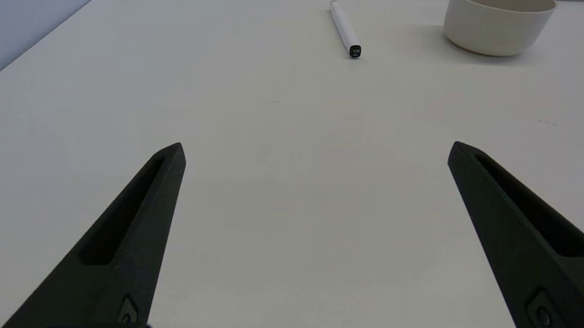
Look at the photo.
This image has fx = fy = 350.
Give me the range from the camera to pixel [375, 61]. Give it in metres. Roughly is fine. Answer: 0.39 m or so.
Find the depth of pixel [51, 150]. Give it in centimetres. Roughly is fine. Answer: I'd say 27 cm.
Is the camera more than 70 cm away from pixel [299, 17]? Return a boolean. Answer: false
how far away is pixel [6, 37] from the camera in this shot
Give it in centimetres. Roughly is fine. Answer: Roughly 37 cm from the viewpoint.
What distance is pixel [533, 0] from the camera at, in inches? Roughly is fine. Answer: That's 16 in.
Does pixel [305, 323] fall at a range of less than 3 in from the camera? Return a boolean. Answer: false
